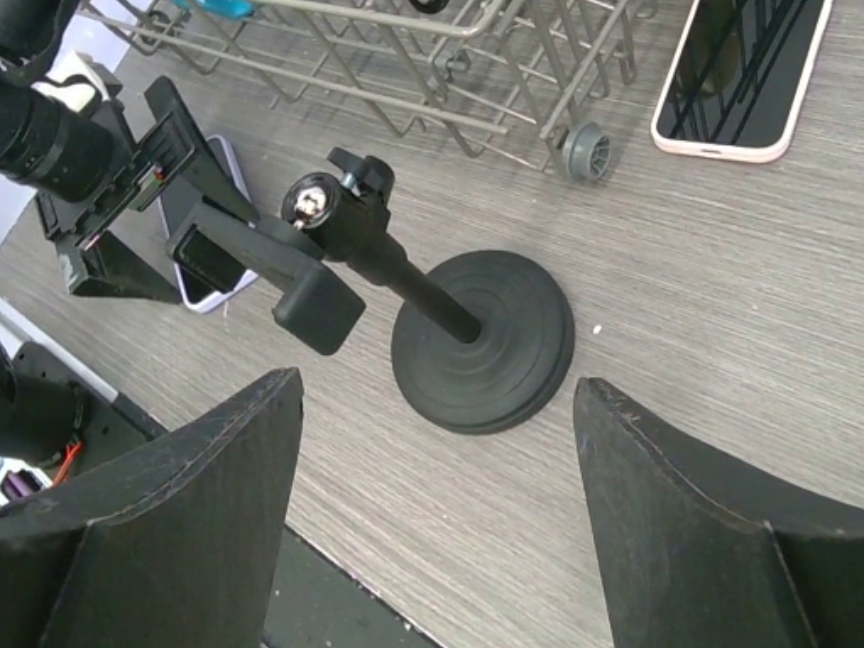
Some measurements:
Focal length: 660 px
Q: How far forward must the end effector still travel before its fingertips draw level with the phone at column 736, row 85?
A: 261mm
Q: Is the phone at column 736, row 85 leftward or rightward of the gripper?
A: right
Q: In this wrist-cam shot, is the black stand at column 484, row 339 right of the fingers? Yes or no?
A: yes
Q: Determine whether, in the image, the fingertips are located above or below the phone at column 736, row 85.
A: below
